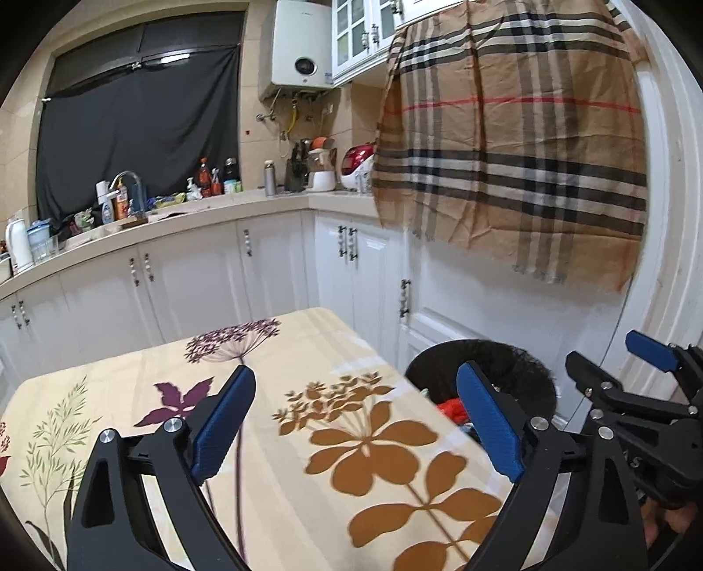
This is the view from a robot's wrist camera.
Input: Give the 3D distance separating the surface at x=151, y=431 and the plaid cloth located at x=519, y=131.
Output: Roughly 27.3 inches in a straight line.
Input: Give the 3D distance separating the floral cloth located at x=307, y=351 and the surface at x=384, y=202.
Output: Roughly 17.2 inches in a straight line.
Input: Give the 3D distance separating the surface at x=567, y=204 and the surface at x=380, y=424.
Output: Roughly 17.1 inches in a straight line.
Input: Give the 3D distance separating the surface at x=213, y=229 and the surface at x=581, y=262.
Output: Roughly 46.2 inches in a straight line.
